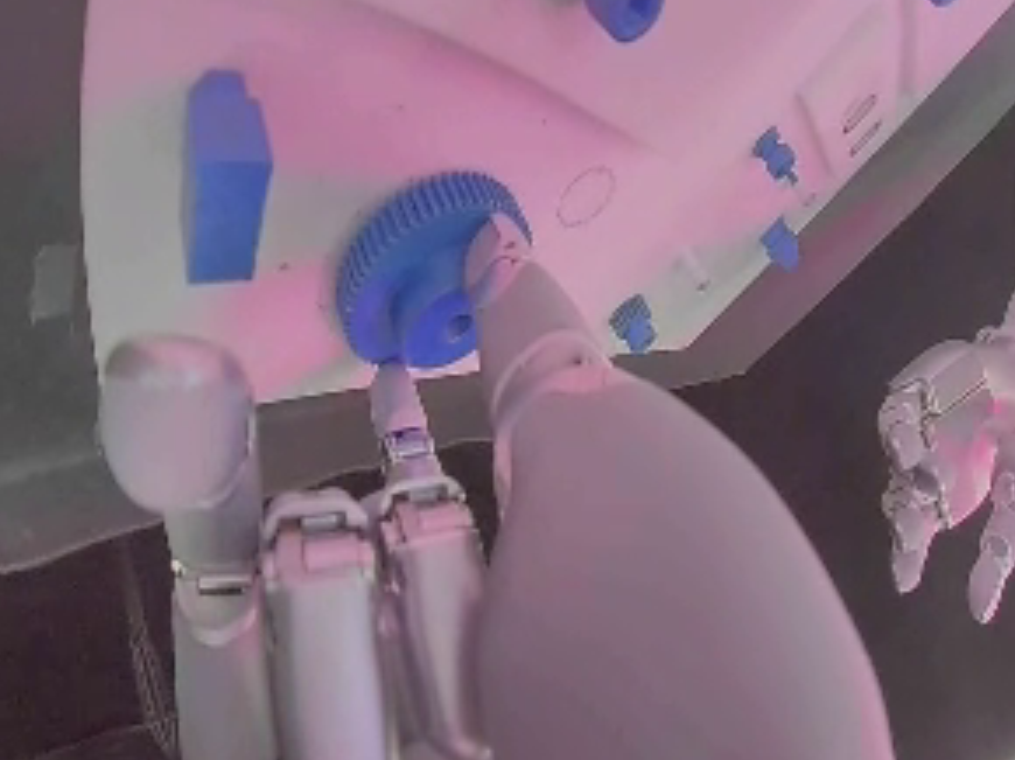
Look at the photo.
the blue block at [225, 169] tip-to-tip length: 3.1 cm
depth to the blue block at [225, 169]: 5.7 cm
